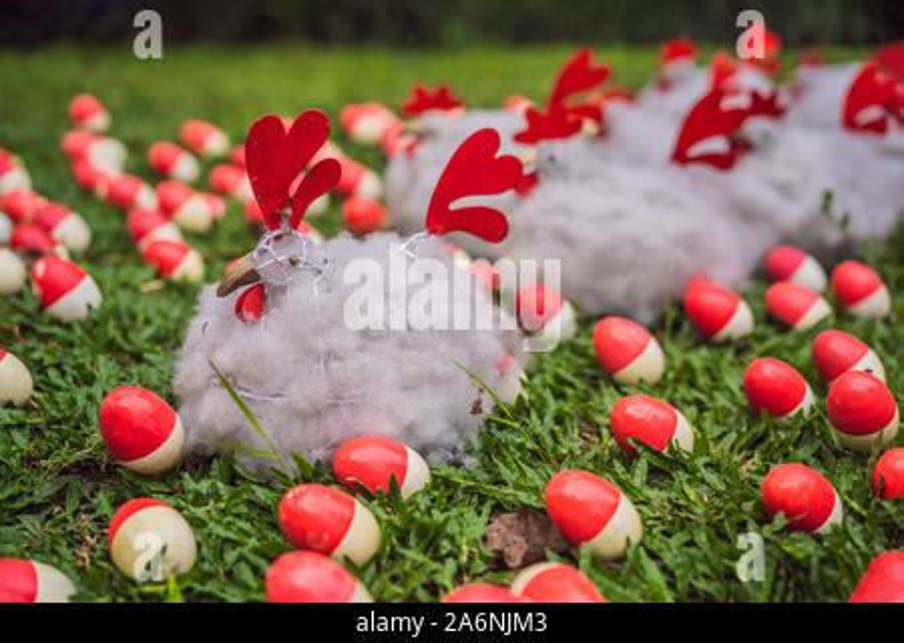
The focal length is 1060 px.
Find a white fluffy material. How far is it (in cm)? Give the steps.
Pixel: (336, 370)
Edge pixels: (175, 378), (517, 354)
Apparent size = √((517 − 175)² + (378 − 354)²) = 343 px
Real size ≈ 20.8 cm
Distance = focal length × real size / apparent size = 1060 × 20.8 / 343 = 64.3 cm
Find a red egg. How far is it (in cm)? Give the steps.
Pixel: (312, 581)
Edge pixels: (268, 573), (366, 589)
Apparent size = √((366 − 268)² + (589 − 573)²) = 99 px
Real size ≈ 5.2 cm
Distance = focal length × real size / apparent size = 1060 × 5.2 / 99 = 55.7 cm
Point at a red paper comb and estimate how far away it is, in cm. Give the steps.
Pixel: (288, 163)
Edge pixels: (276, 228), (300, 115)
Apparent size = √((300 − 276)² + (228 − 115)²) = 116 px
Real size ≈ 6.9 cm
Distance = focal length × real size / apparent size = 1060 × 6.9 / 116 = 63.1 cm
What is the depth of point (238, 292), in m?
0.66
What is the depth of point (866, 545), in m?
0.61
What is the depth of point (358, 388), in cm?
64.0
